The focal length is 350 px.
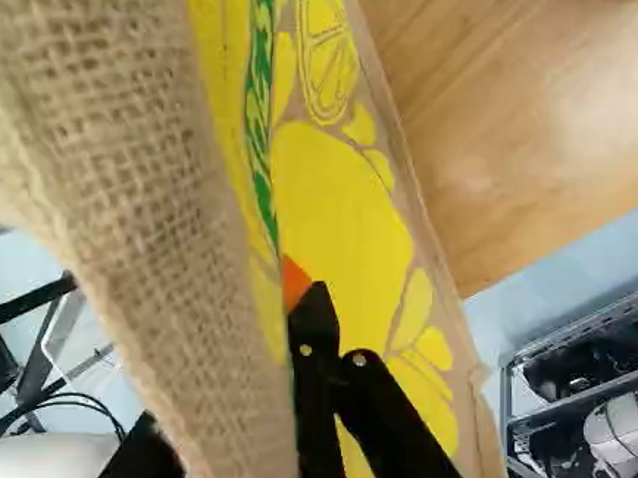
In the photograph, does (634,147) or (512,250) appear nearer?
(634,147)

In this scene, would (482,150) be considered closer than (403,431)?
No

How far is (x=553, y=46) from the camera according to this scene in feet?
0.965

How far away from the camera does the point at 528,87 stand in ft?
1.021

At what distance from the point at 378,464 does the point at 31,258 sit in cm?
283.9

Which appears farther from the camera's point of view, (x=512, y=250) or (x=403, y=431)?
(x=512, y=250)

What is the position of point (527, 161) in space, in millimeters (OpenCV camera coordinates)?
(184, -70, 332)

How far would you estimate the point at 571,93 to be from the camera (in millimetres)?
301

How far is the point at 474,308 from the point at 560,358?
0.225 meters

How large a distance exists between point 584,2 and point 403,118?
0.157 m

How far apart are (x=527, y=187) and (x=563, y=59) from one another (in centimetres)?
10.8

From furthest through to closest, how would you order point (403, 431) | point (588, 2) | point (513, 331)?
point (513, 331) > point (588, 2) > point (403, 431)

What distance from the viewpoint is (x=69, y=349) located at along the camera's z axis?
874mm

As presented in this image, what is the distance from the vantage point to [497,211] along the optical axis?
356 millimetres

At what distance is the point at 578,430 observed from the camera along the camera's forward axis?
0.785 meters

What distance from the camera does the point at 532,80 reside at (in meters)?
0.308

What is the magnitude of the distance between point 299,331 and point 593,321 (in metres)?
1.093

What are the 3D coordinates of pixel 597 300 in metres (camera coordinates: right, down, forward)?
(0.693, 0.152, 0.974)

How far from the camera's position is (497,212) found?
0.356m

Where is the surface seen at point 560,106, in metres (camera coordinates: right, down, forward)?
(0.200, -0.111, 0.308)

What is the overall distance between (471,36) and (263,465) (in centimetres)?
35.6

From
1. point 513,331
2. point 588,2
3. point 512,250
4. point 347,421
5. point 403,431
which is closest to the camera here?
point 403,431

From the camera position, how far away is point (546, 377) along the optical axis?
1.014 meters
